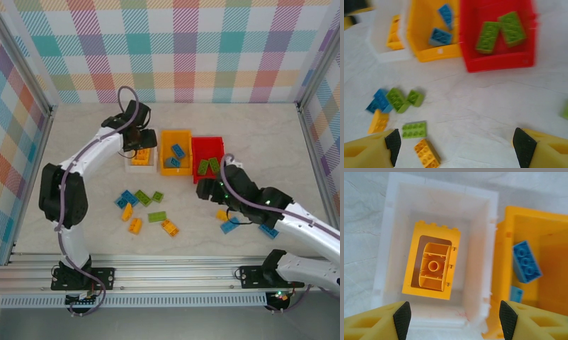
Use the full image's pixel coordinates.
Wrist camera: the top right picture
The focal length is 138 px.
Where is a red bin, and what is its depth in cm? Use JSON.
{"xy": [497, 63], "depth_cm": 24.4}
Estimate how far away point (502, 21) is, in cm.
27.2
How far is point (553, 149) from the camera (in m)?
0.06
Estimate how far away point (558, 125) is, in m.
0.22
